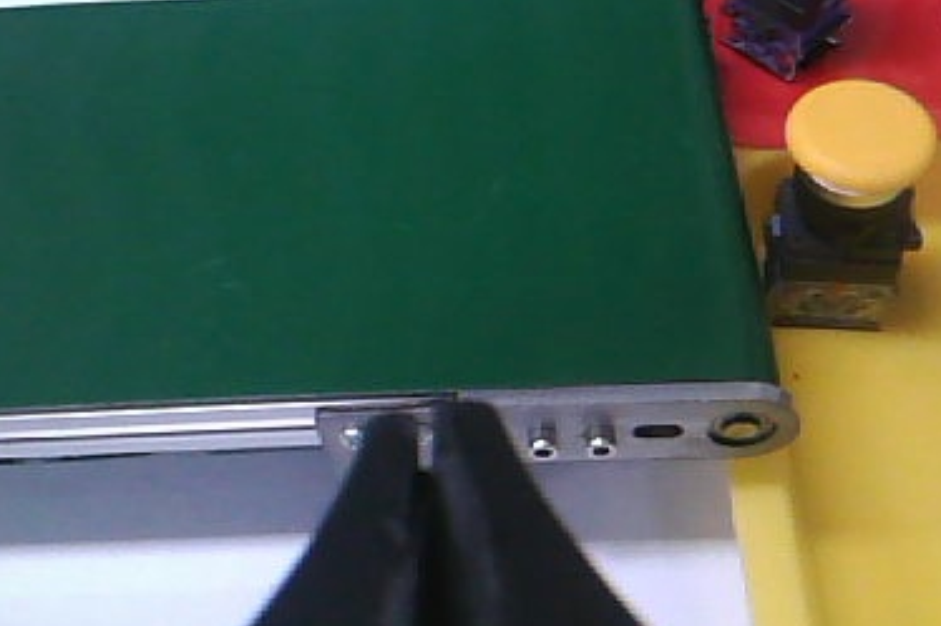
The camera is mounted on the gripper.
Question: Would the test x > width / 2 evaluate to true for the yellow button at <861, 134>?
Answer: yes

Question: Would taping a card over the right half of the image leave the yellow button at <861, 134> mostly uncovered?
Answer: no

